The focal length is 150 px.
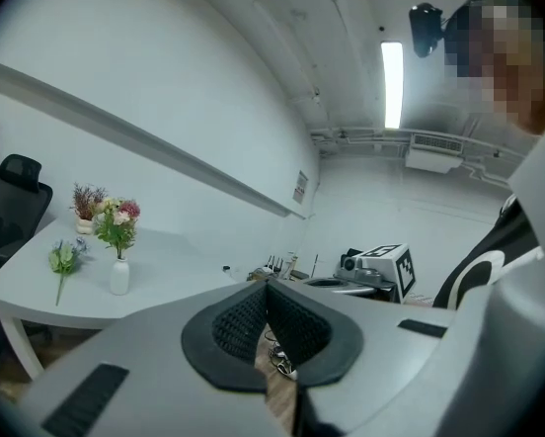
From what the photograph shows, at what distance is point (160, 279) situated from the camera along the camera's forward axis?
508 mm

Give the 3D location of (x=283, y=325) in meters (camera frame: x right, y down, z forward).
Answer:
(0.008, 0.072, 0.088)

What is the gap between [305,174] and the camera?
270.9cm

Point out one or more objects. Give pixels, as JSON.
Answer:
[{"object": "vase", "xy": [120, 277]}]

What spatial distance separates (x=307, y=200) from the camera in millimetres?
2975

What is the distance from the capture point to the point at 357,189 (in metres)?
2.708

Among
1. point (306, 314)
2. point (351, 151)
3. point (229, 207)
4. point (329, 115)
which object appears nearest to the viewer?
point (306, 314)

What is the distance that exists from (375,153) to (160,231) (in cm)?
369.6

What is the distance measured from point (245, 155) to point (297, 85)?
4.356 feet

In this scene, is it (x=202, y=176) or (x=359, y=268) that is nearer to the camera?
(x=359, y=268)

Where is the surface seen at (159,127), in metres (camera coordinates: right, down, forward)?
(-0.811, -0.654, 0.796)

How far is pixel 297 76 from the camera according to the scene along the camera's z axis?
1.467 m

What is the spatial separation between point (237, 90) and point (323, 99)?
4.514ft

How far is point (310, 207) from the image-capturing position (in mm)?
3160

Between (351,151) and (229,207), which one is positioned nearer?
(229,207)

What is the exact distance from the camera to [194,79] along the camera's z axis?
854 millimetres

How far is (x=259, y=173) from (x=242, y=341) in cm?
177.4

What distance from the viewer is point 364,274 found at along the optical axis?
17.3 cm
